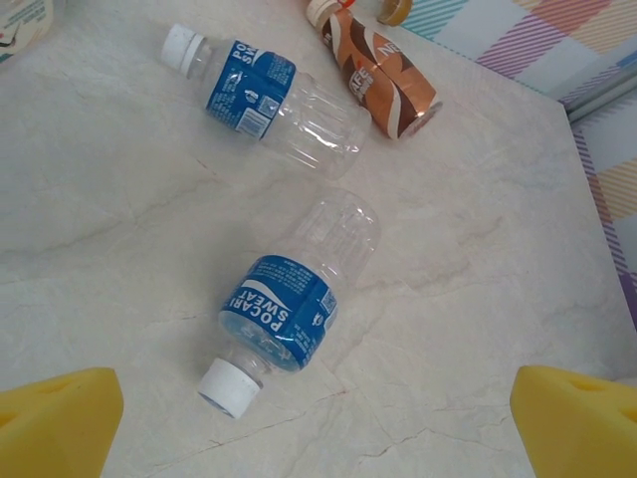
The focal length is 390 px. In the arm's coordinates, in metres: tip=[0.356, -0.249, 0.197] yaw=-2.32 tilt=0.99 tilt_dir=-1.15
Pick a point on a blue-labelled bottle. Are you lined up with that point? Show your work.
Blue-labelled bottle: pixel (277, 316)
Where the gripper would land if lowered vertically: (165, 404)
Gap right in the image ≈ 0.042 m
Gap up in the image ≈ 0.044 m
Image right, in the arm's axes = (cos(yaw), sin(yaw)) = (cos(-2.32), sin(-2.32)) = (-0.681, -0.732)
Image up, in the arm's axes = (-sin(yaw), cos(yaw)) = (0.732, -0.681)
Move = gap right * image right + gap up * image up = 0.042 * (-0.681, -0.732) + 0.044 * (0.732, -0.681) = (0.004, -0.061) m
New position = tip + move = (0.356, -0.249) + (0.004, -0.061) = (0.360, -0.310) m
Distance to move = sqrt(0.004^2 + (-0.061)^2) = 0.061 m
Lined up (within 0.02 m)? 0.061 >= 0.02, so no
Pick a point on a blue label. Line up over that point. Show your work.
Blue label: pixel (251, 90)
Where the gripper would land if lowered vertically: (165, 404)
Gap right in the image ≈ 0.017 m
Gap up in the image ≈ 0.200 m
Image right, in the arm's axes = (cos(yaw), sin(yaw)) = (cos(-2.32), sin(-2.32)) = (-0.681, -0.732)
Image up, in the arm's axes = (-sin(yaw), cos(yaw)) = (0.732, -0.681)
Move = gap right * image right + gap up * image up = 0.017 * (-0.681, -0.732) + 0.200 * (0.732, -0.681) = (0.135, -0.149) m
New position = tip + move = (0.356, -0.249) + (0.135, -0.149) = (0.491, -0.398) m
Distance to move = sqrt(0.135^2 + (-0.149)^2) = 0.201 m
Lined up before moving (within 0.02 m)? 0.201 >= 0.02, so no
